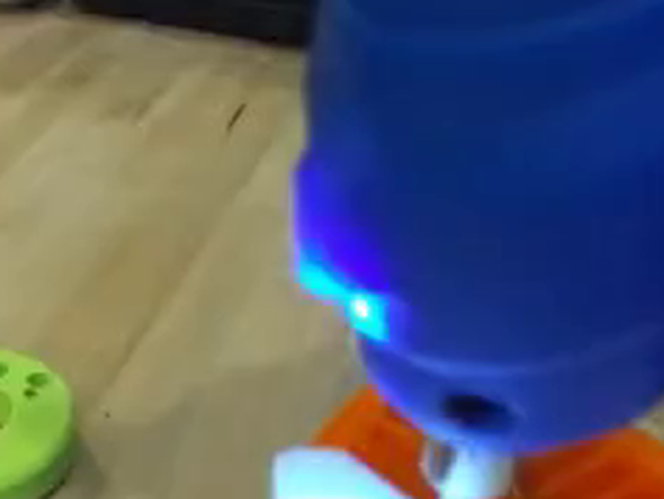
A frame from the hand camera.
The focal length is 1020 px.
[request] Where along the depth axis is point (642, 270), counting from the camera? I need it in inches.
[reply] about 3.6 inches
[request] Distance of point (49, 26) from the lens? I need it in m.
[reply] about 0.818 meters
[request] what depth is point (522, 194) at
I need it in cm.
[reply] about 8.7 centimeters
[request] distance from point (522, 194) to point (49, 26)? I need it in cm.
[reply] about 79.1 centimeters
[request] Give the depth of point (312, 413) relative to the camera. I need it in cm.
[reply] about 43.6 centimeters
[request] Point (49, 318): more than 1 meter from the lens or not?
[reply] no
